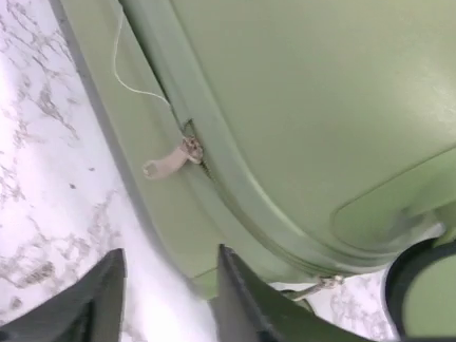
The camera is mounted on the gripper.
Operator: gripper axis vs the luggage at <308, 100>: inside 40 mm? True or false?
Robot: False.
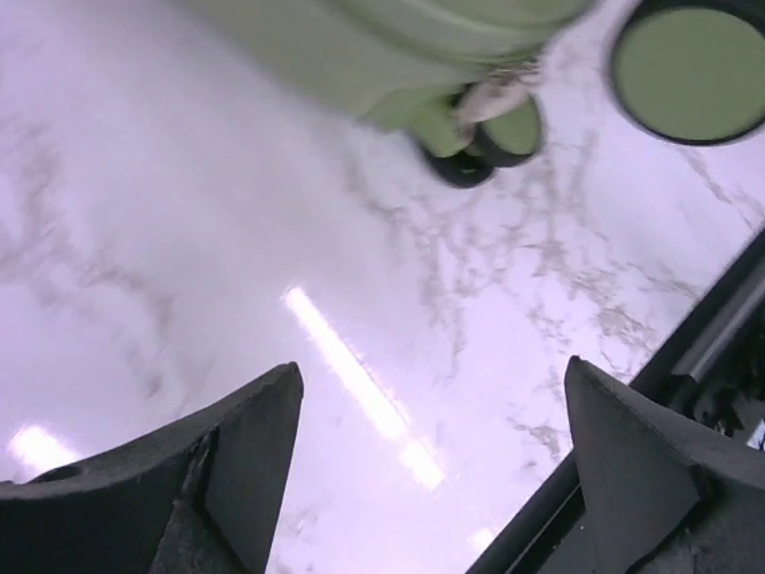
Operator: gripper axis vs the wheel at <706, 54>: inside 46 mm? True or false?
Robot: False.
